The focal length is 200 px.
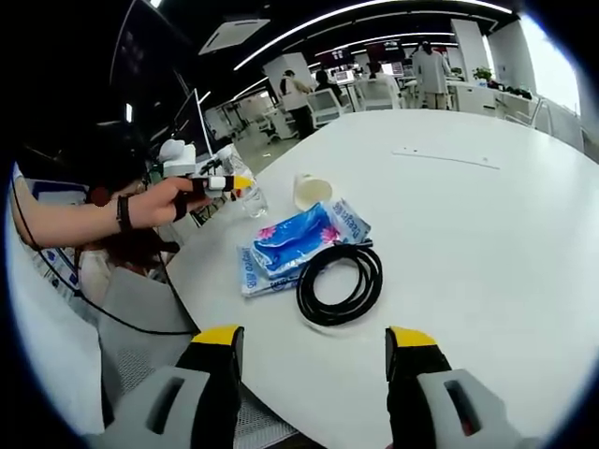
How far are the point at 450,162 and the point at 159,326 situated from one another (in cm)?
68.8

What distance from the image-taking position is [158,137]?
3557 mm

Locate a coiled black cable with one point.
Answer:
(341,282)

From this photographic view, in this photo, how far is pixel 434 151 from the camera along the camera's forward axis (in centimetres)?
40.7

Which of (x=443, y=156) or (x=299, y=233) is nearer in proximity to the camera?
(x=299, y=233)

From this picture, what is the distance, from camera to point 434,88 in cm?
158.8

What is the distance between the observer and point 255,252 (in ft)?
0.96

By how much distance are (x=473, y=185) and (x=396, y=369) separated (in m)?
0.38

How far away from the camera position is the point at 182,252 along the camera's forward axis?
1.630ft

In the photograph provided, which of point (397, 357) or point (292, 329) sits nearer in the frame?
point (397, 357)

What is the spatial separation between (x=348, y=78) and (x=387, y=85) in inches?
48.53

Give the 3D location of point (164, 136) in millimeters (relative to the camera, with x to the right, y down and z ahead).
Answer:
(-3756, -2559, 3623)

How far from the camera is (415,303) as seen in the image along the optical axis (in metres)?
0.19

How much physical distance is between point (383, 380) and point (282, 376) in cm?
11.2

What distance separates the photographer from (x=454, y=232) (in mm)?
234

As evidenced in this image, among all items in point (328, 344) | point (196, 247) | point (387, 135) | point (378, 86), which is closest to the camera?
point (328, 344)

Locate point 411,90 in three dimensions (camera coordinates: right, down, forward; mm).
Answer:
(1620, -2291, 2194)

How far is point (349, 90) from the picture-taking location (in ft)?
9.01
